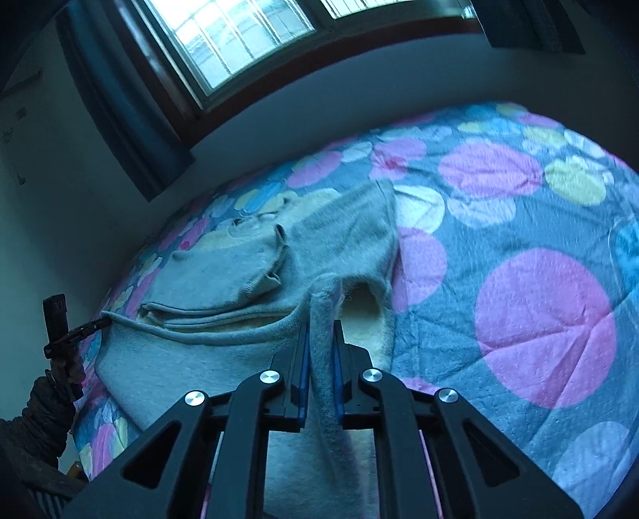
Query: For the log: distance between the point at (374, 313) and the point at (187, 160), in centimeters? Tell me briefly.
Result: Looks like 90.7 cm.
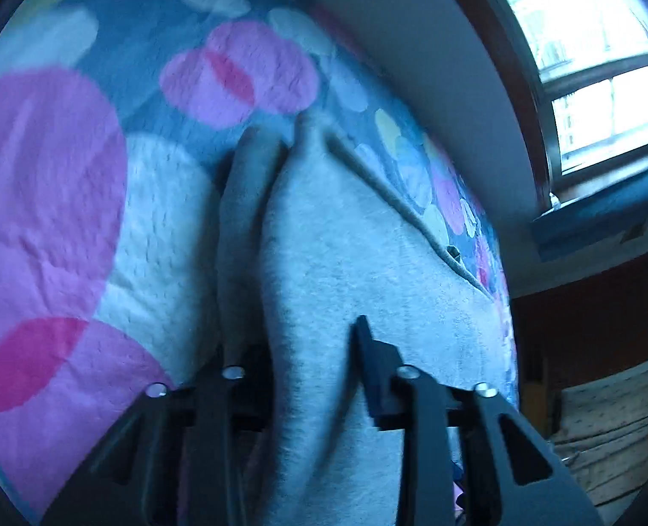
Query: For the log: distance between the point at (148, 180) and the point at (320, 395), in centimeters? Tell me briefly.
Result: Looks like 12.3 cm.
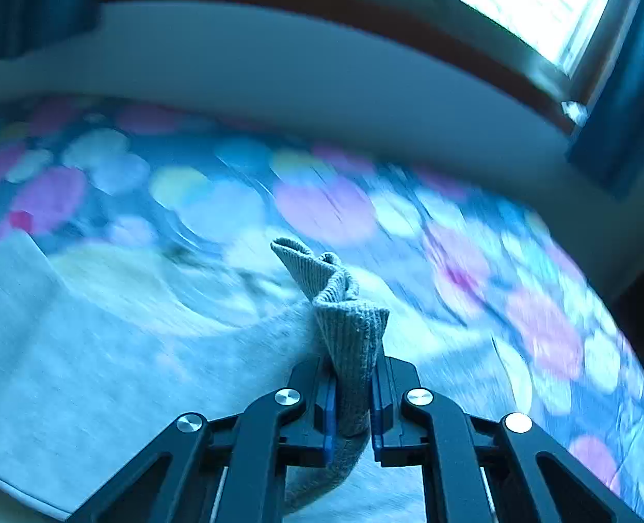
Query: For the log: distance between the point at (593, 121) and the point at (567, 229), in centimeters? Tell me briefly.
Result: Looks like 46.6 cm.
